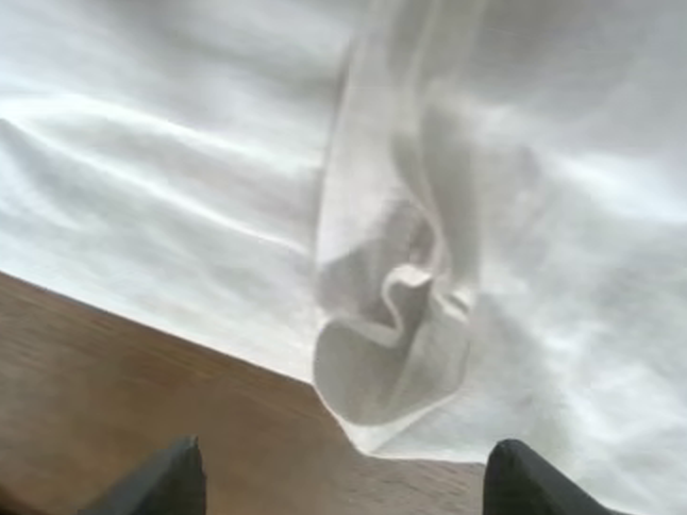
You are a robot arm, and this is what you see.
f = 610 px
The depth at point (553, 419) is 16.5 centimeters.
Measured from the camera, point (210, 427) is 20.2 centimeters away.
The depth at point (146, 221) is 16.0 centimeters.
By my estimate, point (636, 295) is 13.9 centimeters from the camera.
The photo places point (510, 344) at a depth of 15.4 centimeters.
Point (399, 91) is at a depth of 12.5 centimeters.
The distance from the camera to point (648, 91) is 11.4 centimeters.
